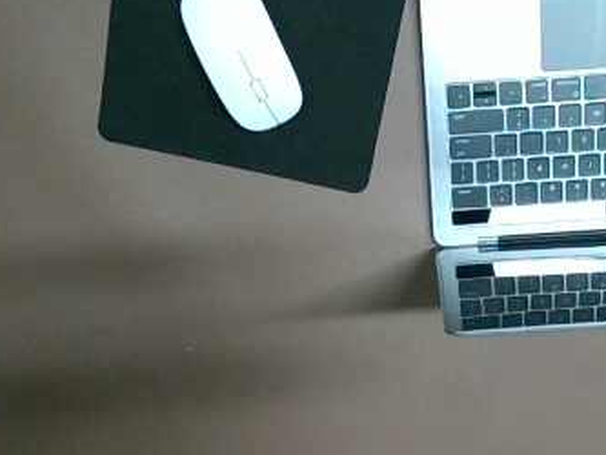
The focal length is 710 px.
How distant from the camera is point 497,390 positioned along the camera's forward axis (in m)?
0.550

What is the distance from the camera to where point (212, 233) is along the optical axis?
560mm

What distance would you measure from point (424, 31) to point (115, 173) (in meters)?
0.255

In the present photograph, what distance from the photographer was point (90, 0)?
542 mm

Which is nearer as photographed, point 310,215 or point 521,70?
point 521,70

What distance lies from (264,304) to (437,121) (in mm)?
195

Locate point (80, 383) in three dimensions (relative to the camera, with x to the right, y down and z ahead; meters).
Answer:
(-0.182, 0.130, 0.600)

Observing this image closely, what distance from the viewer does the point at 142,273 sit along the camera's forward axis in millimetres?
574

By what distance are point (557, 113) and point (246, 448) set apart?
14.41 inches

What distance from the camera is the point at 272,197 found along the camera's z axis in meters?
0.549

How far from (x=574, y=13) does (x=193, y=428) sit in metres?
0.438

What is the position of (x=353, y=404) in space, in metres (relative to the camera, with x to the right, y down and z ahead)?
(0.042, 0.146, 0.569)

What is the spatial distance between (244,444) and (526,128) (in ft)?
1.122

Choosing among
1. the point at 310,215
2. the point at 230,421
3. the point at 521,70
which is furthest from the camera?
the point at 230,421

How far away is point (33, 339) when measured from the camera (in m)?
0.598

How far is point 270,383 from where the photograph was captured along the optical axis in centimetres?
57.6

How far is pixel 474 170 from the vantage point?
517 millimetres

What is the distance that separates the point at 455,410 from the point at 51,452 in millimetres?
345

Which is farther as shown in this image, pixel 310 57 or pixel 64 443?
pixel 64 443

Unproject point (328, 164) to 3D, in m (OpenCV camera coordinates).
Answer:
(0.020, -0.046, 0.538)

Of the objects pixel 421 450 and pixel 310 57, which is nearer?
pixel 310 57

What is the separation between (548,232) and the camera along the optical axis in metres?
0.518

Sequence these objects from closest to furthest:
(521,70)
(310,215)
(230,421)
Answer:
1. (521,70)
2. (310,215)
3. (230,421)
